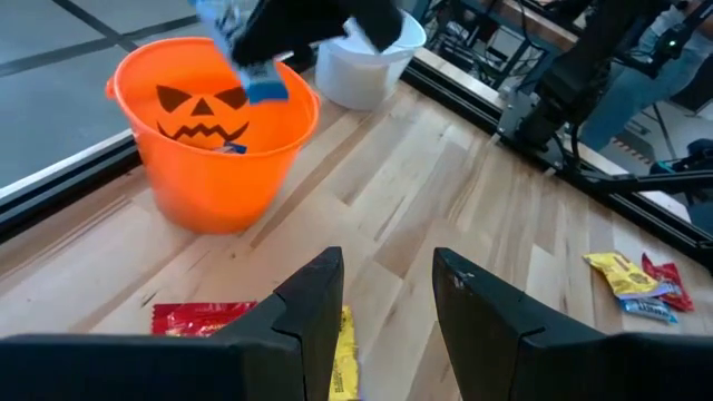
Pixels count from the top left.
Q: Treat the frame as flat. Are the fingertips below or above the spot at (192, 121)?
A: below
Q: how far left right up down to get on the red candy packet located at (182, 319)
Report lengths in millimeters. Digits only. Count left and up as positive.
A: (141, -115)
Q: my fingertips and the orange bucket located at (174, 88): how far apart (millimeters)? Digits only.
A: 297
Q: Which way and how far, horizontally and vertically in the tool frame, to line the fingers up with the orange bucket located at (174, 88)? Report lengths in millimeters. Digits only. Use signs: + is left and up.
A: (175, 43)
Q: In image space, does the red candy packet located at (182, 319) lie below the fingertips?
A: yes
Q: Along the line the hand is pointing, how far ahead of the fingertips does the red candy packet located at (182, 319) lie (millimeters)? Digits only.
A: 123
